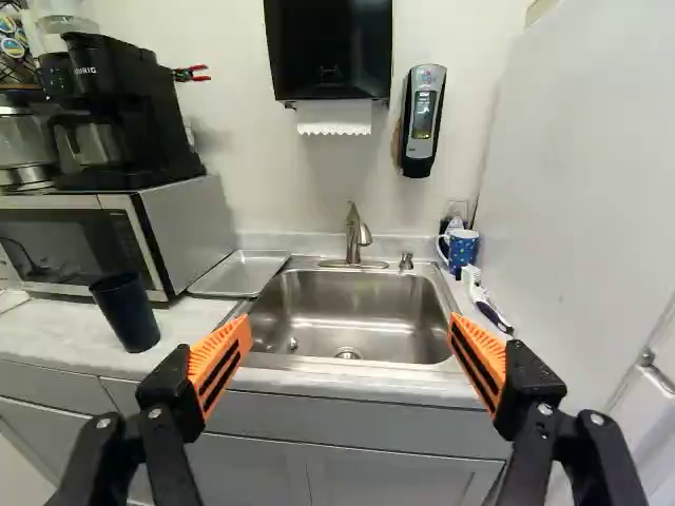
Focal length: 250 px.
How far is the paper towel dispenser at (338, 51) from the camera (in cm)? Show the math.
Actual size ≈ 28.7 cm
Endpoints: (268, 51), (391, 51)
Apparent size = 391 - 268 = 123 px
Depth = focal length * actual size / apparent size = 250 * 28.7 / 123 = 58.3 cm
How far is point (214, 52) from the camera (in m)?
0.765
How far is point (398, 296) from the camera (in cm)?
90.0
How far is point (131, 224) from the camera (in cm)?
58.5
